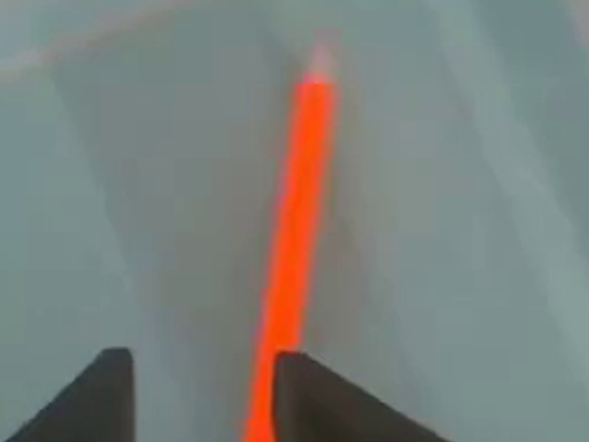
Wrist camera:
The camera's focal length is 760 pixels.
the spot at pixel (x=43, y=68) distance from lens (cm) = 17
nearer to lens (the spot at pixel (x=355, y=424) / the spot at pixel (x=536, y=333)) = spot at pixel (x=355, y=424)
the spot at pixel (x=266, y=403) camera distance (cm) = 17
